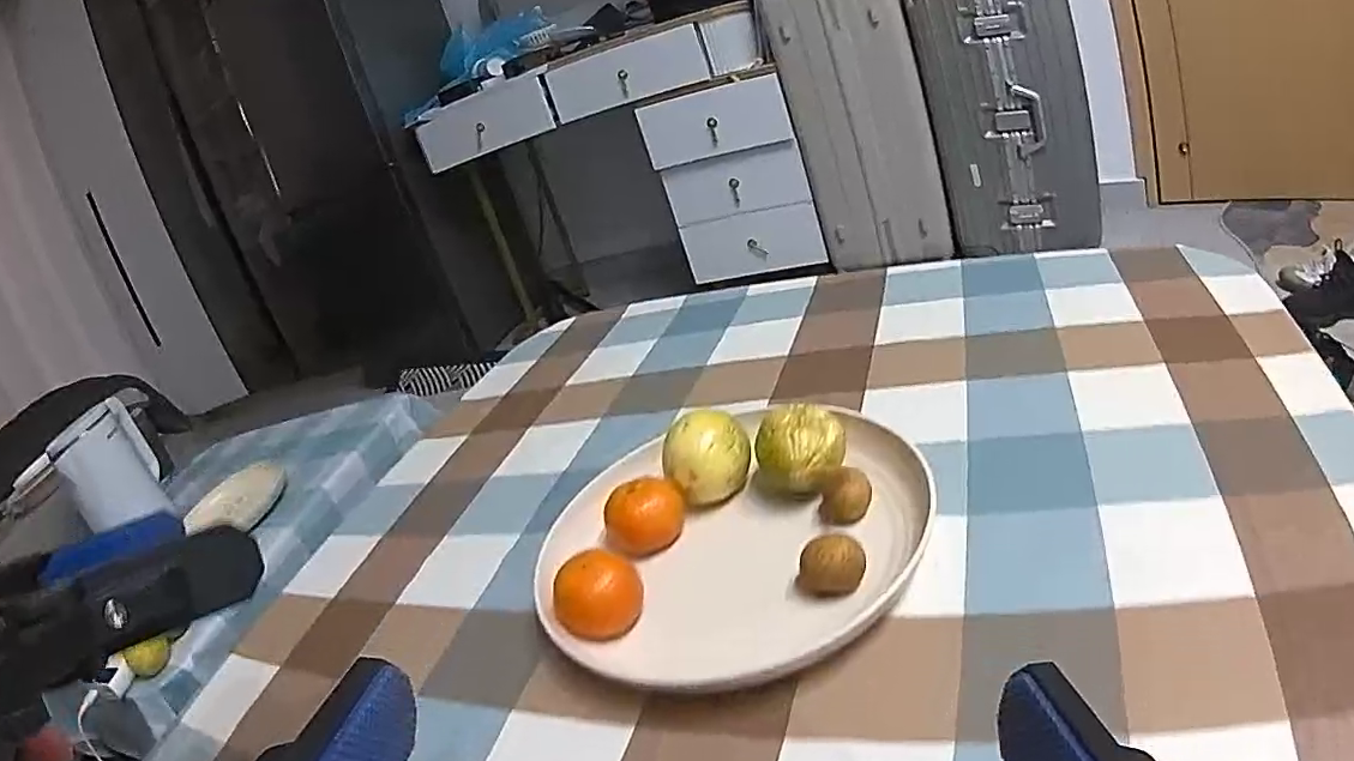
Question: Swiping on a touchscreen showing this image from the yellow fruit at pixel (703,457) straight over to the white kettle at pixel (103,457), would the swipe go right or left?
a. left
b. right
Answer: a

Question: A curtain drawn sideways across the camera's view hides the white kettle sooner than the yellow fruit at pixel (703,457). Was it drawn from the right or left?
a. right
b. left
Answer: b

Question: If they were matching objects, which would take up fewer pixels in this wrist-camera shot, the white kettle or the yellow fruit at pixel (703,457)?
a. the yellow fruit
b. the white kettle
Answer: b

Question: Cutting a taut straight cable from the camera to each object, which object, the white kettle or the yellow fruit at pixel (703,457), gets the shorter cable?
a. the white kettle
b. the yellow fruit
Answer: b

